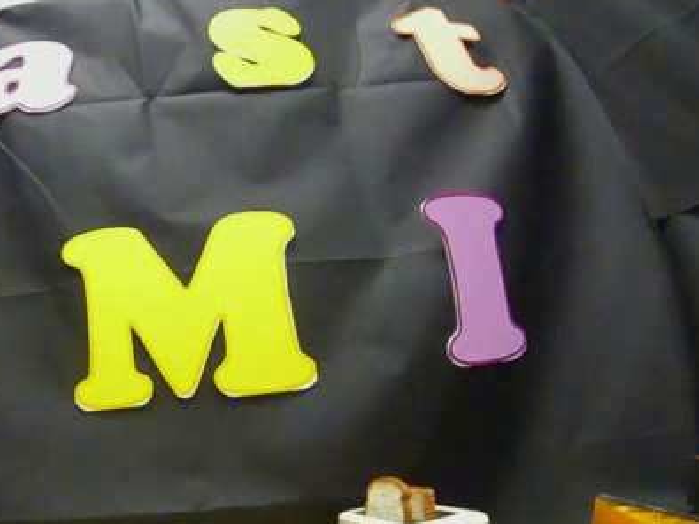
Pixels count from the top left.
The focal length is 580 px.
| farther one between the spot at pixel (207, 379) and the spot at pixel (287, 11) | spot at pixel (287, 11) |
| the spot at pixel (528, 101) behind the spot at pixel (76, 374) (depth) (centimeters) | 25.7 |
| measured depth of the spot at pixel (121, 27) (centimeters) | 89.5 |
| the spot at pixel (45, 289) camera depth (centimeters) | 69.1 |
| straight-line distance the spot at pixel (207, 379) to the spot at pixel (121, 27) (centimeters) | 72.5 |
